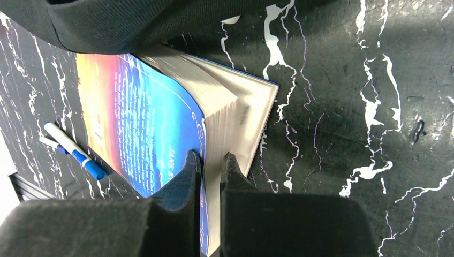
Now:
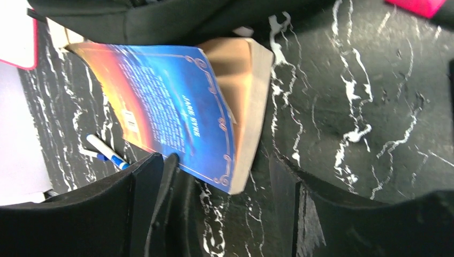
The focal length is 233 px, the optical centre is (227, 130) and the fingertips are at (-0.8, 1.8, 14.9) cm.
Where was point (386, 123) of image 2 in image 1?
[416, 163]
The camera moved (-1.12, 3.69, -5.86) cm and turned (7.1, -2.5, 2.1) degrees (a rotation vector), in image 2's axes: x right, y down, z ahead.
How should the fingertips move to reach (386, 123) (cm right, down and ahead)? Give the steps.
Match in image 1: (416, 163)
Lens distortion: small
With the camera's turn undone = (416, 163) rotated by (-7.1, 2.5, -2.1) degrees = (440, 187)
Parallax in y = 187 − 123 = 64 px
Pixels from centre = 187 − 130 = 57 px
Depth = (focal length × move down − pixels from centre × move ahead) ÷ parallax = (233 × 3.69 − 57 × (-5.86)) ÷ 64 = (859.77 − (-334.02)) ÷ 64 = 1193.79 ÷ 64 = 18.7 cm
Right of the camera ≈ 13.0 cm
Down from the camera ≈ -0.6 cm
Offset = (right, down, depth) − fingertips = (13.0, -0.6, 18.7) − (-0.8, 1.8, 14.9) = (13.8, -2.4, 3.8) cm
Is that point where the fingertips would close? no
